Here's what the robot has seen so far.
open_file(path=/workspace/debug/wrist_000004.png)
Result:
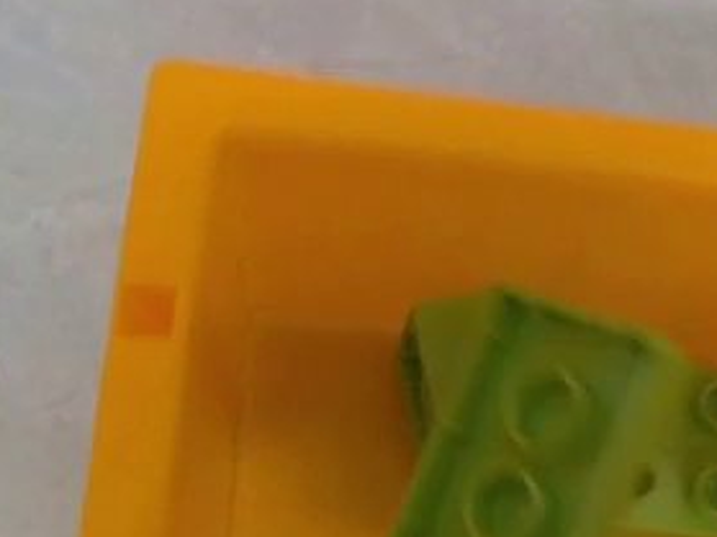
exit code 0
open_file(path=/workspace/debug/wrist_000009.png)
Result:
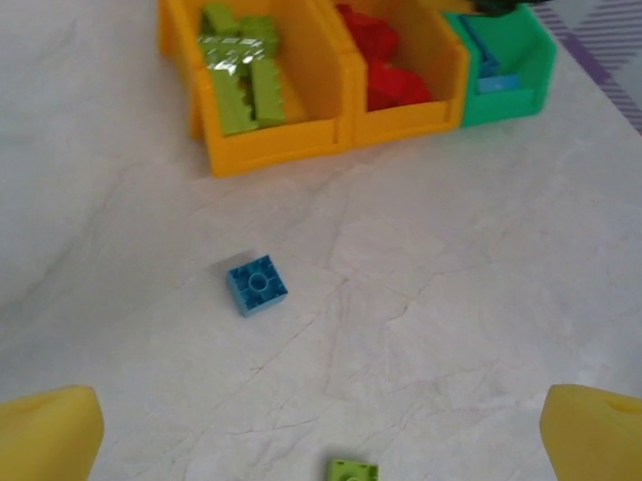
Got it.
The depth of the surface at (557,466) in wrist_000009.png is 89 millimetres.
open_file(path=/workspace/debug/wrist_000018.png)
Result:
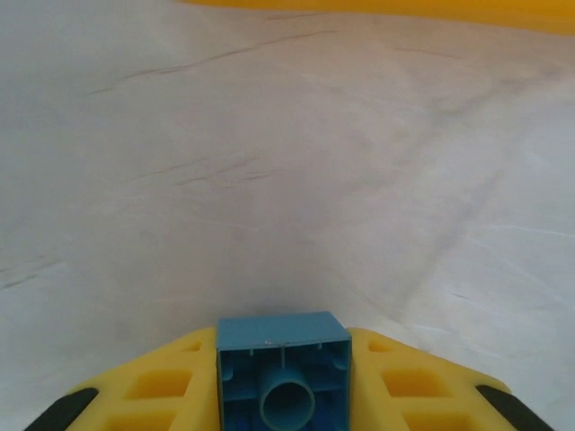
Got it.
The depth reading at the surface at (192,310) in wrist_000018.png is 104 millimetres.
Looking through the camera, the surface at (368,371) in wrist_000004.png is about 198 millimetres away.
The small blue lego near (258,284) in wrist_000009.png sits 309 millimetres from the camera.
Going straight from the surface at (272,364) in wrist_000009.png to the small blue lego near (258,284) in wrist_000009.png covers 56 millimetres.
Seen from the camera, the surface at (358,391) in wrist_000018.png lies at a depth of 61 millimetres.
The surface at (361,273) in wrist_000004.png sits 171 millimetres from the camera.
